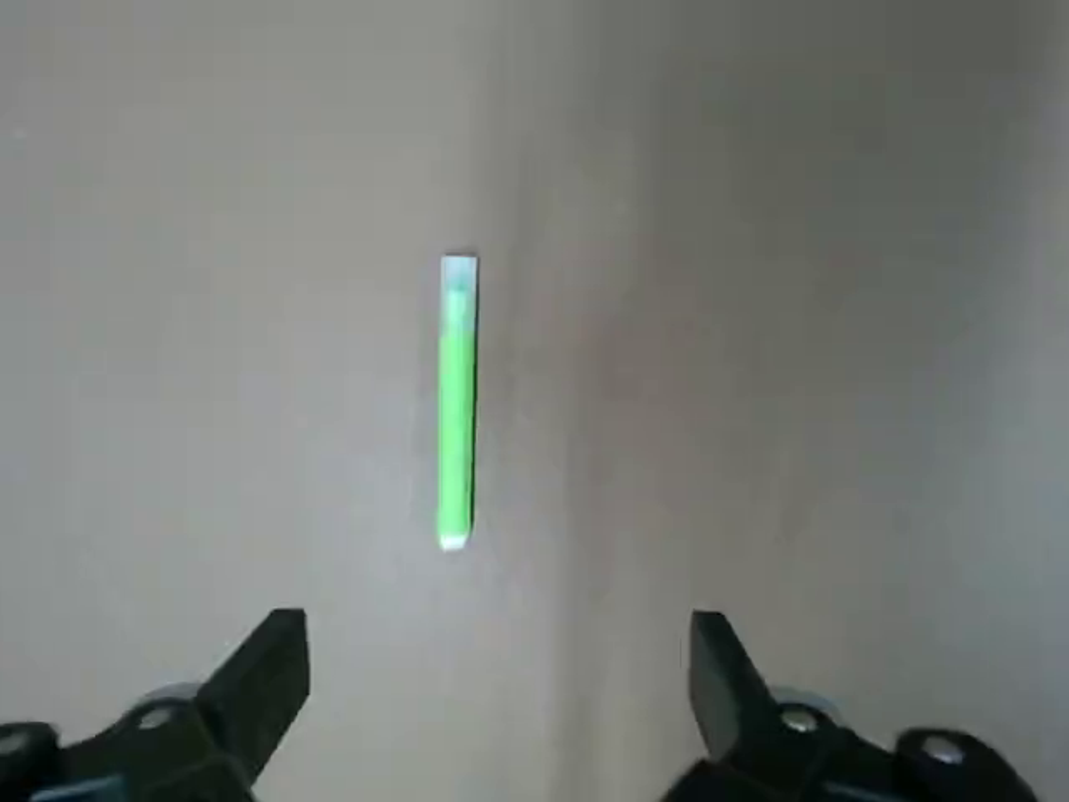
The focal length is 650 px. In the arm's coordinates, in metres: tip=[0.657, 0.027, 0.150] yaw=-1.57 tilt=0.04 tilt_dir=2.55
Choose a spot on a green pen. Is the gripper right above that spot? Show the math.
Green pen: at (455, 403)
Spot straight below the gripper: (531, 469)
Error right in the image ≈ -0.034 m
Error up in the image ≈ 0.031 m
Image right, in the arm's axes = (cos(yaw), sin(yaw)) = (cos(-1.57), sin(-1.57)) = (0.001, -1.000)
Image up, in the arm's axes = (-sin(yaw), cos(yaw)) = (1.000, 0.001)
Move = error right * image right + error up * image up = -0.034 * (0.001, -1.000) + 0.031 * (1.000, 0.001) = (0.031, 0.034) m
New position = tip + move = (0.657, 0.027) + (0.031, 0.034) = (0.688, 0.061) m
Distance to move = sqrt(0.031^2 + 0.034^2) = 0.046 m
Lined up (within 0.02 m)? 0.046 >= 0.02, so no
